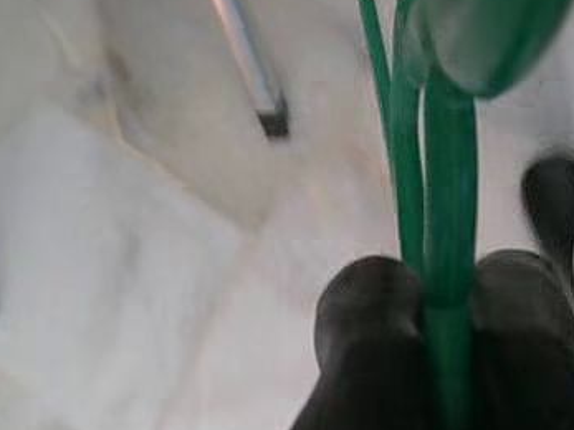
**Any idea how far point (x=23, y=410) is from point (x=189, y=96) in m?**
0.379 metres

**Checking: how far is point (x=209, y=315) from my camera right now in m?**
0.671 metres

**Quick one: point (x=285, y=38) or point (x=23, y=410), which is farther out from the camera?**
point (x=23, y=410)

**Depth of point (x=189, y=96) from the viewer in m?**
0.664 metres

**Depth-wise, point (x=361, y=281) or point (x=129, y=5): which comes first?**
point (x=361, y=281)

